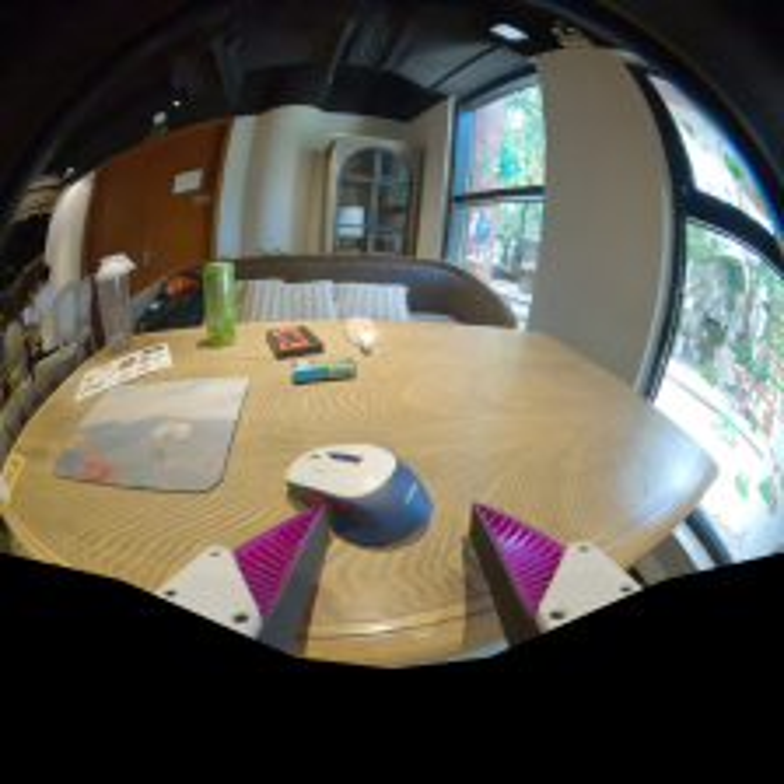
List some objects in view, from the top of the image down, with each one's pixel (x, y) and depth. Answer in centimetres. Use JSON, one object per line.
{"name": "small white object", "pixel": [183, 183], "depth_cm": 193.8}
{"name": "wooden glass cabinet", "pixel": [372, 187], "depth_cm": 220.0}
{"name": "green can", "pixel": [218, 278], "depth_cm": 43.4}
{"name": "brown leather sofa", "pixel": [435, 288], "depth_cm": 150.7}
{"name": "striped cushion", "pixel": [260, 299], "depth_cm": 121.4}
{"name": "striped cushion", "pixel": [383, 302], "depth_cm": 130.9}
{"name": "small white object", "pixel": [362, 330], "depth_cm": 53.2}
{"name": "black and red box", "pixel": [292, 341], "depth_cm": 48.3}
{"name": "green battery pack", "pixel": [306, 372], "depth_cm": 37.9}
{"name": "white and blue computer mouse", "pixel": [369, 495], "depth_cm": 17.5}
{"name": "small white object", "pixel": [586, 579], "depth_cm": 6.9}
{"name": "small white object", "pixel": [211, 586], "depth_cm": 7.0}

